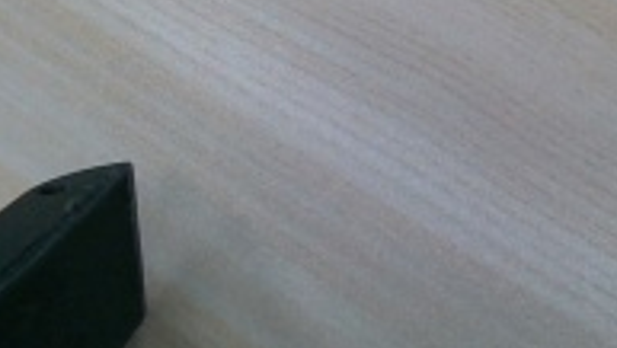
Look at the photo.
| distance the spot at x=286, y=247 to the spot at x=273, y=4 (inches) | 1.8 |
| the spot at x=286, y=247 distance from lens (inches) | 4.2 |
| depth of the spot at x=417, y=247 (inches) | 4.1 |
| depth at the spot at x=81, y=138 (inches) | 4.7 |
| the spot at x=583, y=59 / the spot at x=206, y=161 distance (inches) | 2.6 |
